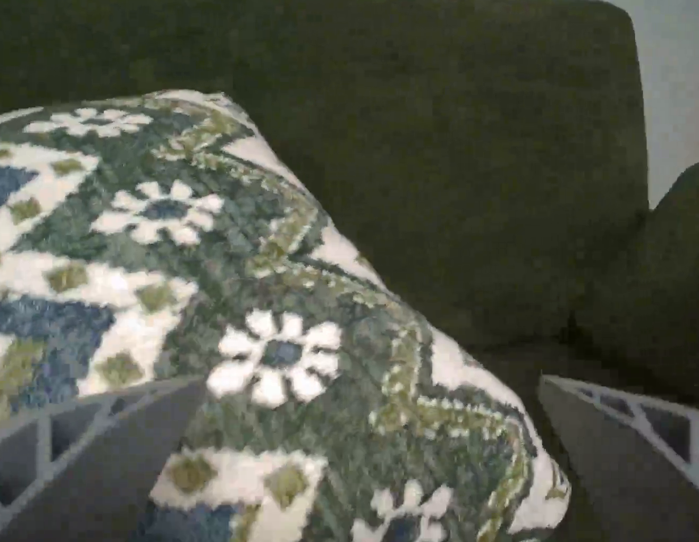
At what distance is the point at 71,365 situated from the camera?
16.7 cm

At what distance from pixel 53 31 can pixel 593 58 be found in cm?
61.0

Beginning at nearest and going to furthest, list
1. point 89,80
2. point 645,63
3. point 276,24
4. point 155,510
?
point 155,510, point 89,80, point 276,24, point 645,63

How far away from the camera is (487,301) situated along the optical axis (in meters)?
0.574

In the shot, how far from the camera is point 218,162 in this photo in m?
0.267

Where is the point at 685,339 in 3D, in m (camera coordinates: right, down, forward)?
(0.334, 0.071, 0.478)

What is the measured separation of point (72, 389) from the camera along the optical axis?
0.162 meters

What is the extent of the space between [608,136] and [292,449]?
604 millimetres

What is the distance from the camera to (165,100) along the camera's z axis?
12.33 inches

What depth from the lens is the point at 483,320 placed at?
1.904ft

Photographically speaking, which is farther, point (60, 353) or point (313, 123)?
point (313, 123)

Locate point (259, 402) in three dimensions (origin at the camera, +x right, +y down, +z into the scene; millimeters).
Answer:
(-32, 48, 186)

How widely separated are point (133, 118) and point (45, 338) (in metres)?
0.153

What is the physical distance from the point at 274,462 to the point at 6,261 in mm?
122

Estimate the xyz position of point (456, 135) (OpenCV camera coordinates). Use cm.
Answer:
(11.5, -14.4, 53.6)

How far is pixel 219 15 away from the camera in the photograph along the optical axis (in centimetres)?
45.9

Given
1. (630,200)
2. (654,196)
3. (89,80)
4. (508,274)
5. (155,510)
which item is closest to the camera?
(155,510)

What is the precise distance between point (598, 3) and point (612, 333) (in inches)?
18.13

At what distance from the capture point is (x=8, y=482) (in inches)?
2.92

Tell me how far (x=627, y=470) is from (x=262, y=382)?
13.5 cm

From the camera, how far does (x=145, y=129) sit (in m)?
0.268

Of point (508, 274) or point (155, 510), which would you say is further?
point (508, 274)

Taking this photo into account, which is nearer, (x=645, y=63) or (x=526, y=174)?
(x=526, y=174)
